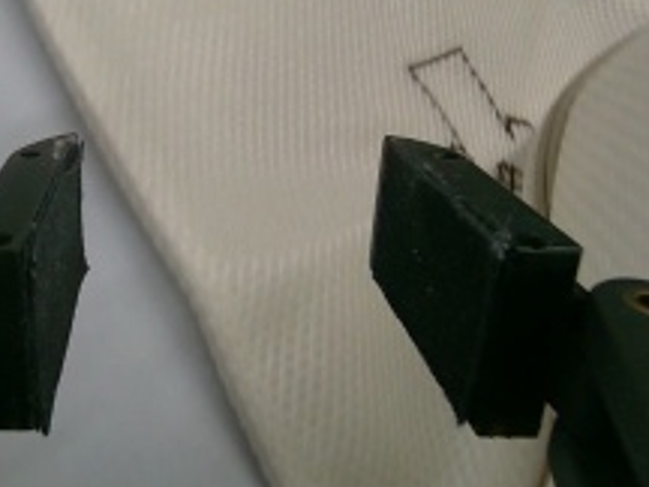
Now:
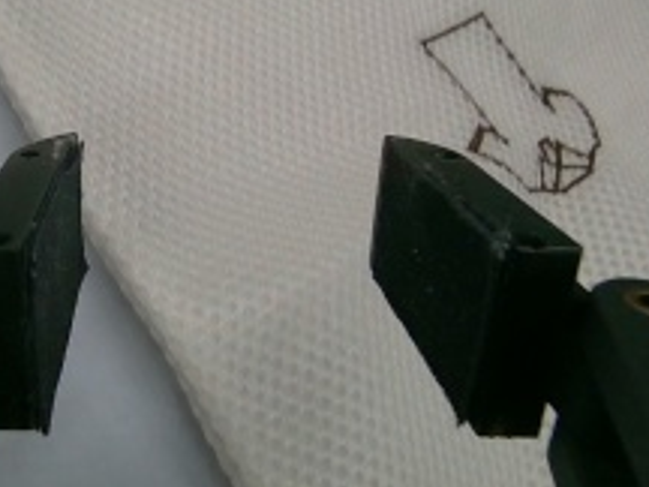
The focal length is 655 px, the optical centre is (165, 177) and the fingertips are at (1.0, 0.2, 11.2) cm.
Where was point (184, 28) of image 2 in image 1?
[209, 37]
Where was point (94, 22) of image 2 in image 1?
[135, 26]
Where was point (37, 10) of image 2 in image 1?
[89, 11]
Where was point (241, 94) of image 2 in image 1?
[256, 96]
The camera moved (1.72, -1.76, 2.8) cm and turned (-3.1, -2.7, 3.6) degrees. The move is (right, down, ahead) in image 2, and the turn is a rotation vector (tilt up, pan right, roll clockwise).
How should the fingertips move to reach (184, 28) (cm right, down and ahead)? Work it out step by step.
Match in image 1: (209, 37)
Lens distortion: small
Corrected for the turn = (209, 37) rotated by (3.1, 2.7, -3.6) degrees = (231, -5)
Disparity in x = 231 - 184 = 47 px
Pixels from centre = 231 - 165 = 66 px
Depth = (focal length × move right - pixels from centre × move ahead) / disparity = (655 × 1.72 - 66 × 2.8) / 47 = (1126.6 - 184.8) / 47 = 941.8 / 47 = 20.0 cm
Right of the camera = (x - centre x) × depth / focal length = (184 - 165) × 20.0 / 655 = 0.6 cm
Down from the camera = (y - centre y) × depth / focal length = (28 - 177) × 20.0 / 655 = -4.5 cm
From the fingertips = (right, down, depth) - fingertips = (0.6, -4.5, 20.0) - (1.0, 0.2, 11.2) = (-0.4, -4.7, 8.8) cm
Between the fingers? no
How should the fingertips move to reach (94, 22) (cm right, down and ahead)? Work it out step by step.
Match in image 1: (135, 26)
Lens distortion: small
Corrected for the turn = (135, 26) rotated by (3.1, 2.7, -3.6) degrees = (155, -10)
Disparity in x = 155 - 94 = 61 px
Pixels from centre = 155 - 165 = -10 px
Depth = (focal length × move right - pixels from centre × move ahead) / disparity = (655 × 1.72 - (-10) × 2.8) / 61 = (1126.6 - (-28)) / 61 = 1154.6 / 61 = 18.9 cm
Right of the camera = (x - centre x) × depth / focal length = (94 - 165) × 18.9 / 655 = -2.0 cm
Down from the camera = (y - centre y) × depth / focal length = (22 - 177) × 18.9 / 655 = -4.5 cm
From the fingertips = (right, down, depth) - fingertips = (-2.0, -4.5, 18.9) - (1.0, 0.2, 11.2) = (-3.0, -4.7, 7.7) cm
Between the fingers? no
